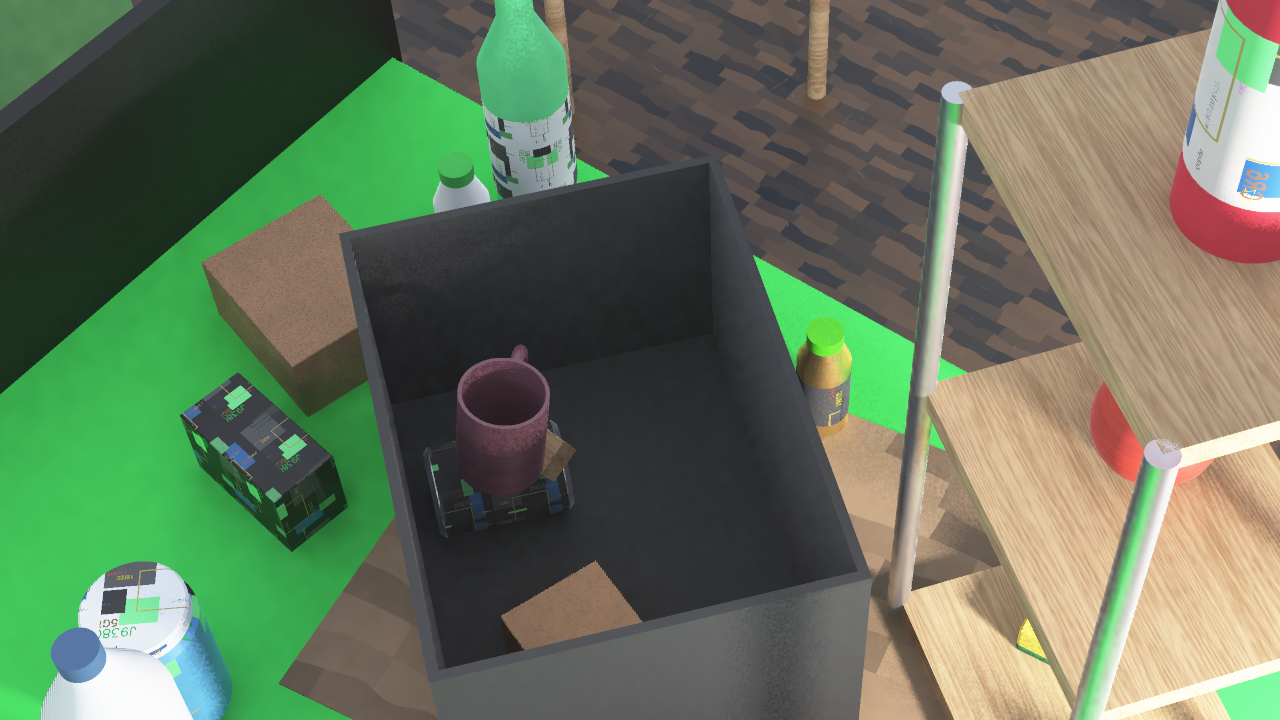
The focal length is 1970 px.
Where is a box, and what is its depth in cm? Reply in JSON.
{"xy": [294, 303], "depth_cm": 167.1}
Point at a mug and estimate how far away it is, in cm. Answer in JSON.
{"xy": [502, 403], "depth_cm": 151.1}
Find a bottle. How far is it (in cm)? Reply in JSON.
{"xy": [825, 374], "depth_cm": 158.4}
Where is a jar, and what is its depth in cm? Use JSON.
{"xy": [161, 630], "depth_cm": 140.6}
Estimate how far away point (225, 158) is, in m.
1.814
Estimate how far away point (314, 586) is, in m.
1.586
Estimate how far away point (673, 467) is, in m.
1.634
